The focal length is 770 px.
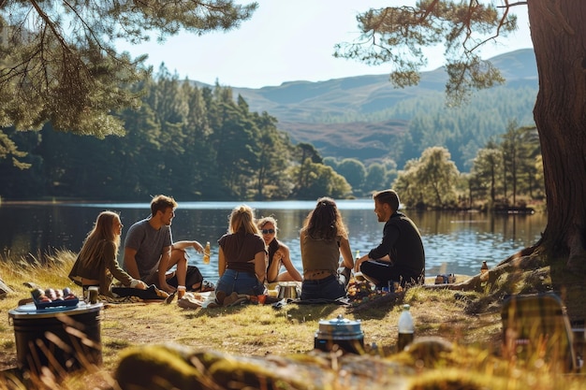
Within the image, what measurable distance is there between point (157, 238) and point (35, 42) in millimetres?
2989

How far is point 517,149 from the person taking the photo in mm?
57062

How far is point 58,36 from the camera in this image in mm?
9492

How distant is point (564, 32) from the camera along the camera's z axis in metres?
7.99

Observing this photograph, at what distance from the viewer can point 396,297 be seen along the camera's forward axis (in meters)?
7.53

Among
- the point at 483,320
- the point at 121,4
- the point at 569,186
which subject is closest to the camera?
the point at 483,320

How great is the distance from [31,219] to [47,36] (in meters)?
33.5

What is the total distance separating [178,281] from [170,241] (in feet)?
1.80

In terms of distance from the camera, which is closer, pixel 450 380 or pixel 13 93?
pixel 450 380

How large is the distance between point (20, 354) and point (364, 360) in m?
2.71

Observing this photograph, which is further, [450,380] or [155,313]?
[155,313]

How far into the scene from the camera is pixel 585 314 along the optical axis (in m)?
6.18

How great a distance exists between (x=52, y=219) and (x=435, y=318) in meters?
37.6

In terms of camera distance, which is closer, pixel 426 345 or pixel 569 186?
pixel 426 345

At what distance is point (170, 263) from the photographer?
926 centimetres

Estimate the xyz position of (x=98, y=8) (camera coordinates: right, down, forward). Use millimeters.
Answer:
(-2359, -2263, 9406)

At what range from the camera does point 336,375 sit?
2.70 m

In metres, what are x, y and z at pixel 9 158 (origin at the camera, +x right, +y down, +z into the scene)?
(-22.84, -2.94, 62.47)

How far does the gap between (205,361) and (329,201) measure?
4.98m

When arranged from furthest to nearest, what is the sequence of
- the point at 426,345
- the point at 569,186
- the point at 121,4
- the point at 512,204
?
the point at 512,204 > the point at 121,4 > the point at 569,186 > the point at 426,345

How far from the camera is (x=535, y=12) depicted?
8.18 metres

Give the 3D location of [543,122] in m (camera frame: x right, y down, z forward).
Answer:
(2.64, -0.77, 8.16)

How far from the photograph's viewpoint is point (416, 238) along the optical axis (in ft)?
26.5
